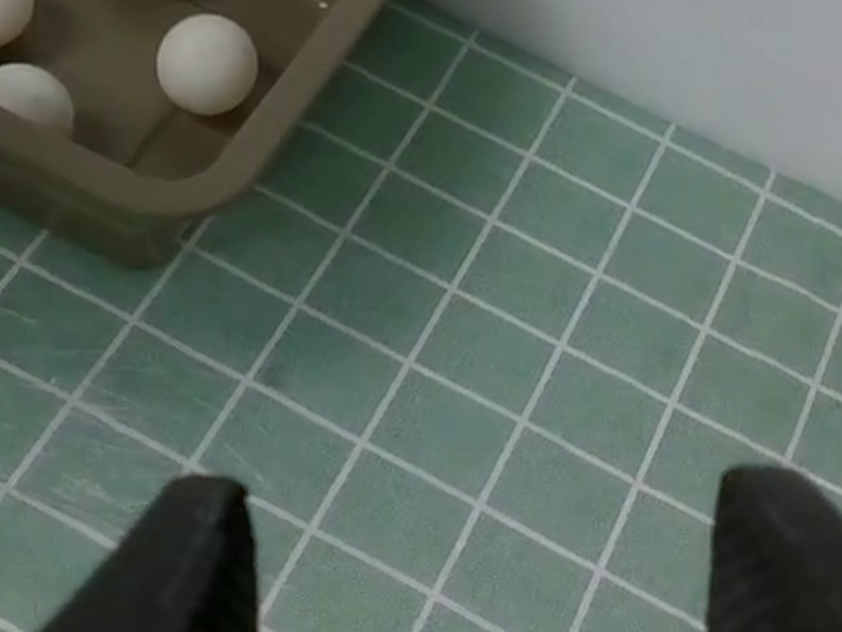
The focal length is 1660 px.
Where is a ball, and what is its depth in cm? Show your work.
Pixel: (205, 66)
Edges: (158, 65), (257, 65)
Size in pixels = 257 - 158 = 99 px
Real size: about 3.8 cm
Distance = focal length * real size / size in pixels = 1660 * 3.8 / 99 = 63.7 cm
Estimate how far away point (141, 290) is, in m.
0.618
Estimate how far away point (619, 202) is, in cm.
69.3
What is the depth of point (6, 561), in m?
0.543
